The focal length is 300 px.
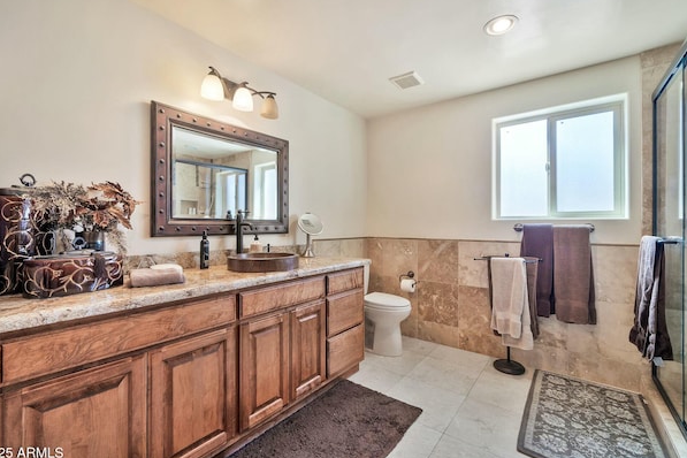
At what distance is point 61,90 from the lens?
1417 millimetres

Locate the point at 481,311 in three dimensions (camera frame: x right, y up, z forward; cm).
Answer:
(123, -73, 264)

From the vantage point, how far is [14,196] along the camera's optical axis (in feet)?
3.91

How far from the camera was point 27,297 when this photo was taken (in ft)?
3.69

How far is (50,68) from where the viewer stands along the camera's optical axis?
139 cm

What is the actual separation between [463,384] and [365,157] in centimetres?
238

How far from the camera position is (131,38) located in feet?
5.33

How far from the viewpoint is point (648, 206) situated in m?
1.98

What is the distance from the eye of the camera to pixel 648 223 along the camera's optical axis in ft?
6.52

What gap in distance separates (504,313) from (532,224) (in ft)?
2.40

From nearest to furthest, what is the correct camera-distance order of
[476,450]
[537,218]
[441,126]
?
[476,450] < [537,218] < [441,126]

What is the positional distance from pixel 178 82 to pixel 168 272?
1.19 m

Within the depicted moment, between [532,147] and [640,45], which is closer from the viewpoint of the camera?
[640,45]

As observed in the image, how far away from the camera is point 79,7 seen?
4.82ft

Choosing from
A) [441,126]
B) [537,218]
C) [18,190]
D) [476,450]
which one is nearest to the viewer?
[18,190]

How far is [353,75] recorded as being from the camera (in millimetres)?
2388

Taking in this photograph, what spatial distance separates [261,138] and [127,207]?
1.07 metres

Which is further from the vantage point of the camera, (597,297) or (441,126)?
(441,126)

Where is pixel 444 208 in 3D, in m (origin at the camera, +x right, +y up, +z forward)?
(0.97, 0.19, 2.84)

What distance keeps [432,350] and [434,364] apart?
27 centimetres

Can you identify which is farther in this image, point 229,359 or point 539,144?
point 539,144

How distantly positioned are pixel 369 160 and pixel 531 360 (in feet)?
7.93

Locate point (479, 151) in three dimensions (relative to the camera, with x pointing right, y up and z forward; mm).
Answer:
(1224, 698, 2665)
